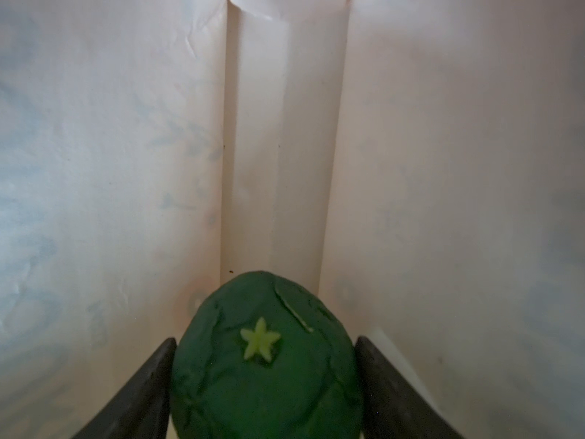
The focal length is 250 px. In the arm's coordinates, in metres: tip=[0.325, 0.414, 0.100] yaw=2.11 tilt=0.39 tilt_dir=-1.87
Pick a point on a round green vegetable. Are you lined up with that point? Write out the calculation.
Round green vegetable: pixel (265, 380)
Going straight down, the gripper lands at: (259, 353)
Gap right in the picture ≈ 0.008 m
Gap up in the picture ≈ 0.012 m (as if seen from straight overhead; perspective puts the point's pixel below the landing spot)
Picture right, in the arm's axes = (cos(yaw), sin(yaw)) = (cos(2.11), sin(2.11)) = (-0.513, 0.858)
Picture up, in the arm's axes = (-sin(yaw), cos(yaw)) = (-0.858, -0.513)
Move = gap right × picture right + gap up × picture up = 0.008 × (-0.513, 0.858) + 0.012 × (-0.858, -0.513) = (-0.014, 0.001) m
Goal = tip + move = (0.325, 0.414) + (-0.014, 0.001) = (0.311, 0.415) m
Length of the move = √((-0.014)² + 0.001²) = 0.014 m
Lined up (within 0.02 m)? 0.014 < 0.02, so yes
